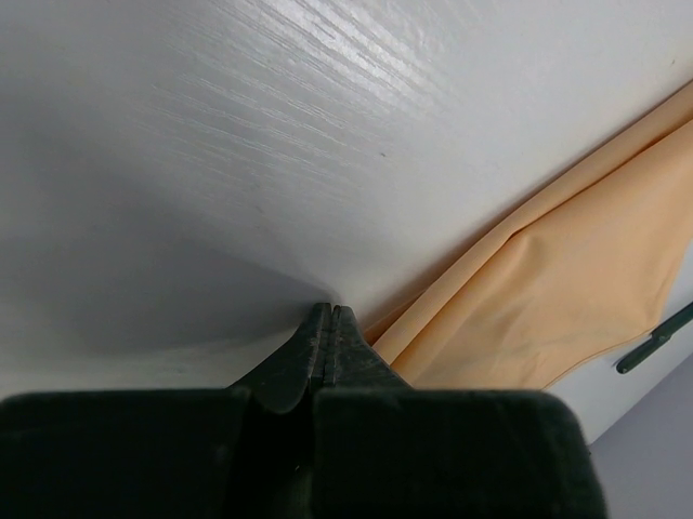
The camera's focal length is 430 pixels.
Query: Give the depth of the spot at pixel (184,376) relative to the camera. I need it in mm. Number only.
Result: 135
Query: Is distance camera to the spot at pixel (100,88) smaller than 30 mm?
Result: no
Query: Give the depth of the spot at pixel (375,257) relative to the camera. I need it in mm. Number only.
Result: 146
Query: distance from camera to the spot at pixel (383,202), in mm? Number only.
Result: 132
